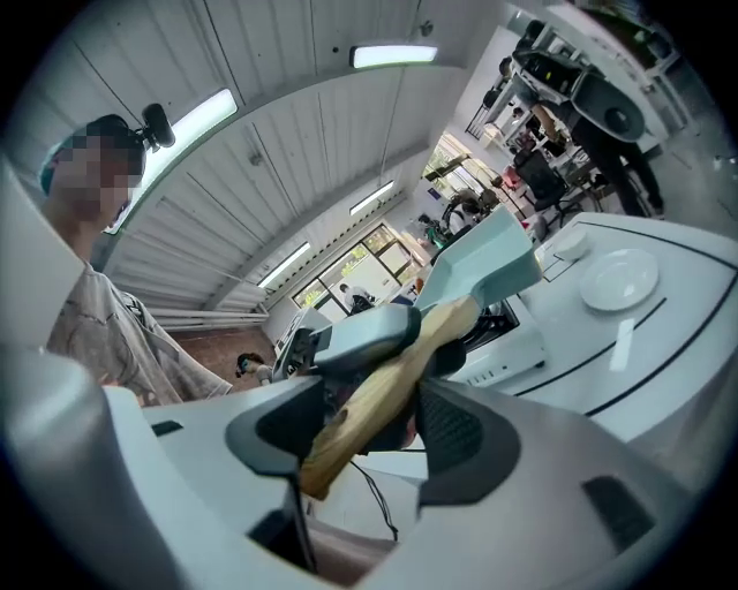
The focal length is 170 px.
How far back from the lens is the point at (294,295)? Measure in feet.
13.7 ft
I'd like to know how much farther the point at (275,243) is than the point at (499,326) from where the camera is. Measure in feet.
7.7 ft
Which of the point at (396,146) or the point at (384,197) is the shorter distance from the camera?
the point at (396,146)
Seen from the camera, which is farther off, the point at (287,255) or the point at (331,257)?
the point at (331,257)
Let me check the distance from the point at (287,255) to the point at (499,326). Measure in feet.
12.3 ft
distance from the point at (275,243) to the point at (396,146)? Measure in feet.
9.2 ft
